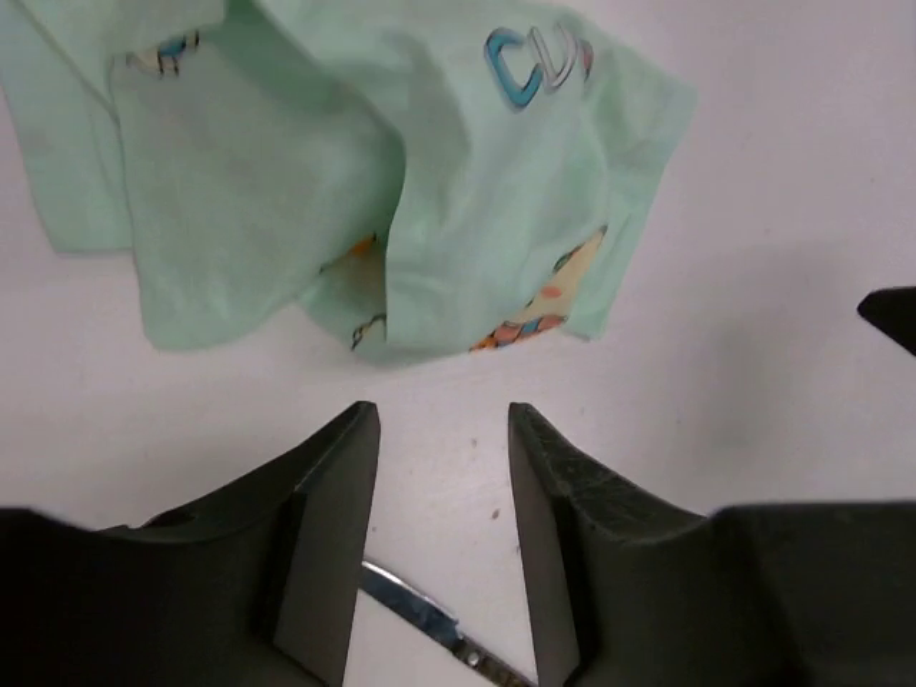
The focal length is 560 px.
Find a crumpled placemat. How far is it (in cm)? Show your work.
Location: (286, 186)
Endpoints: (29, 181), (660, 181)
Apparent span = 660 - 29 = 631 px
Real span ~ 31.6 cm
Depth = focal length * real span / apparent span = 560 * 31.6 / 631 = 28.0 cm
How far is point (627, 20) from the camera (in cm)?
30.5
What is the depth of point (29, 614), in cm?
3.4
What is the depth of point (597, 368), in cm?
32.9
